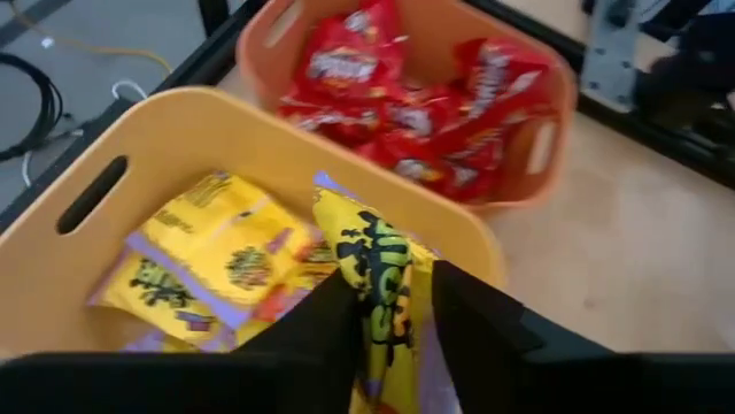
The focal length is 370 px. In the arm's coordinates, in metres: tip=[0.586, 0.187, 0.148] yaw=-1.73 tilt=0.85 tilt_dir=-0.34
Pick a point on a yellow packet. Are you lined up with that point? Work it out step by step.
Yellow packet: at (385, 286)
Spot straight below the gripper: (404, 275)
Offset right in the image ~ -0.011 m
Offset up in the image ~ -0.010 m
Image right, in the arm's axes = (cos(yaw), sin(yaw)) = (cos(-1.73), sin(-1.73)) = (-0.159, -0.987)
Image up, in the arm's axes = (-sin(yaw), cos(yaw)) = (0.987, -0.159)
Move = offset right * image right + offset up * image up = -0.011 * (-0.159, -0.987) + (-0.010) * (0.987, -0.159) = (-0.008, 0.012) m
Goal = tip + move = (0.586, 0.187) + (-0.008, 0.012) = (0.578, 0.199) m
Length of the move = sqrt((-0.008)**2 + 0.012**2) = 0.014 m
Lined up (within 0.02 m)? 0.014 < 0.02, so yes
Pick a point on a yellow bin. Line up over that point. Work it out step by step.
Yellow bin: at (79, 248)
Spot straight below the gripper: (404, 275)
Offset right in the image ~ -0.136 m
Offset up in the image ~ 0.033 m
Image right, in the arm's axes = (cos(yaw), sin(yaw)) = (cos(-1.73), sin(-1.73)) = (-0.159, -0.987)
Image up, in the arm's axes = (-sin(yaw), cos(yaw)) = (0.987, -0.159)
Move = offset right * image right + offset up * image up = -0.136 * (-0.159, -0.987) + 0.033 * (0.987, -0.159) = (0.054, 0.129) m
Goal = tip + move = (0.586, 0.187) + (0.054, 0.129) = (0.640, 0.316) m
Length of the move = sqrt(0.054**2 + 0.129**2) = 0.140 m
Lined up already (within 0.02 m)? 0.140 >= 0.02, so no
